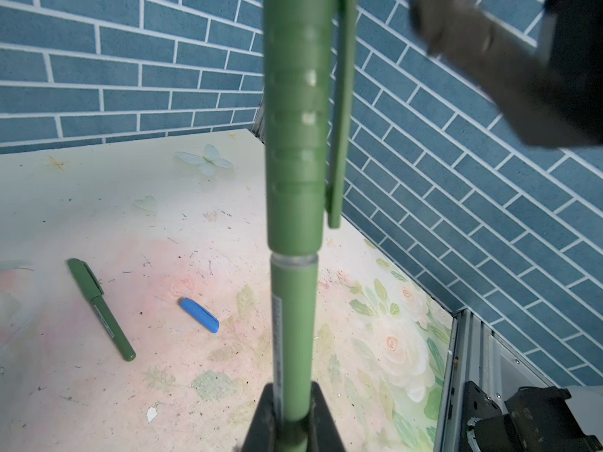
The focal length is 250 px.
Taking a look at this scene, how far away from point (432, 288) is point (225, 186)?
1.873 feet

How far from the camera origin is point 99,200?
0.37 m

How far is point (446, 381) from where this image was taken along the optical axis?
0.46m

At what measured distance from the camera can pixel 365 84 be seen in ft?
2.00

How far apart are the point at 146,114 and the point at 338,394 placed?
566 mm

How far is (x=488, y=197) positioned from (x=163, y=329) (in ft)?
2.08

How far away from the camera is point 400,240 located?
26.83 inches

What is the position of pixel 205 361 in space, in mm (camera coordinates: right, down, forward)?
(-118, 154, 292)

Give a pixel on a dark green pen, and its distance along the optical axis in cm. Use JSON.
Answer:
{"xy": [292, 320], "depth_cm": 6.2}

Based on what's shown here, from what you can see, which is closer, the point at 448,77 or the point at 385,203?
the point at 448,77

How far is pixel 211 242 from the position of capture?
1.358 feet

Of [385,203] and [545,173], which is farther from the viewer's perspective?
[385,203]

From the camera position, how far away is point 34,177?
34.7 centimetres

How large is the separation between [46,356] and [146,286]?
0.11 meters

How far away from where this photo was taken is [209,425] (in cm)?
25.3

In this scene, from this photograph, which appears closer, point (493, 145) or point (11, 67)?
point (11, 67)

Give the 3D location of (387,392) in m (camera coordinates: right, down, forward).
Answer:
(0.134, 0.242, 0.383)

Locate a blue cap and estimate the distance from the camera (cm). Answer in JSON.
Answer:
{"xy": [198, 315], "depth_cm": 31.8}

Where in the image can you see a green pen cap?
(296, 129)

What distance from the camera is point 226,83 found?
23.48 inches
